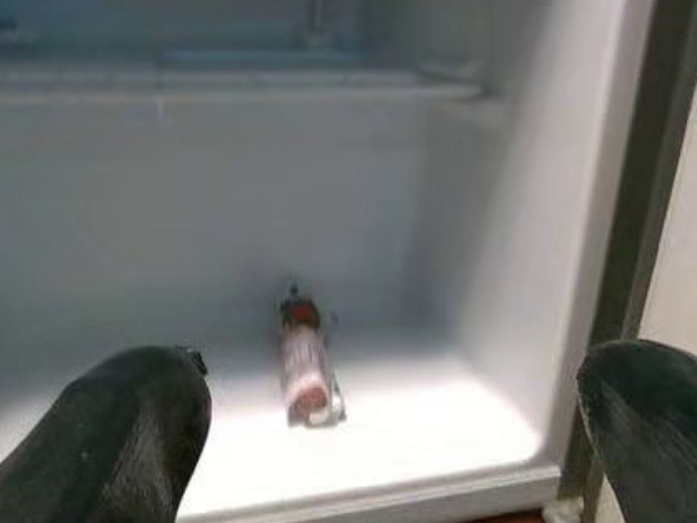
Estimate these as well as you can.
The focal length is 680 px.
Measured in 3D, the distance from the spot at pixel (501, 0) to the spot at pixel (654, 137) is 13.8 centimetres.
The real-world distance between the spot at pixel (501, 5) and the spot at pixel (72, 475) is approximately 36.7 centimetres.
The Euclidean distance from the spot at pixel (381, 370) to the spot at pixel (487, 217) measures 12.3 centimetres.
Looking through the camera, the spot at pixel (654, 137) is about 28.0 centimetres away.
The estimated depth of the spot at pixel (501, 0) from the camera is 37.5 centimetres.
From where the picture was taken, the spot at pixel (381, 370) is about 44.7 centimetres away.
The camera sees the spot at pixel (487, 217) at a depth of 40.6 centimetres.
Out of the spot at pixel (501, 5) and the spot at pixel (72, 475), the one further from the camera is the spot at pixel (501, 5).
